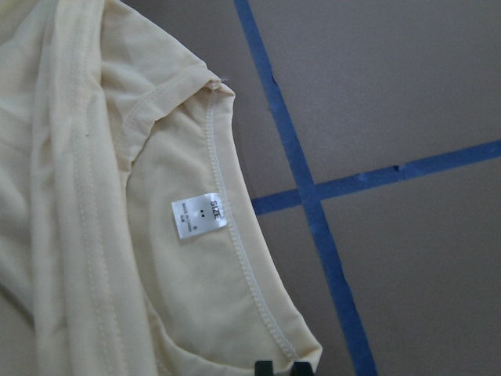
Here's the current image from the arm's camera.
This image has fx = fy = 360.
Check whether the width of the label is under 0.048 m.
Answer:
yes
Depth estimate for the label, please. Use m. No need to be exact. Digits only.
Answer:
0.19
